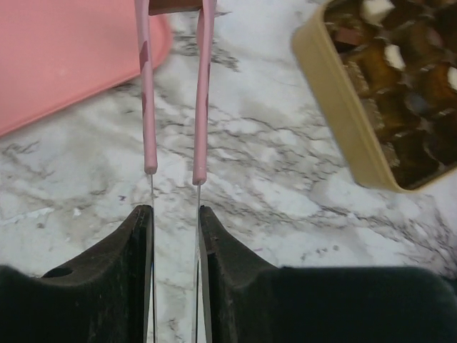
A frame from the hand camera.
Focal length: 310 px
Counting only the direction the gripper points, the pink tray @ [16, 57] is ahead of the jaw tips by 188 mm.
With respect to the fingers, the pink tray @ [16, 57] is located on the left.
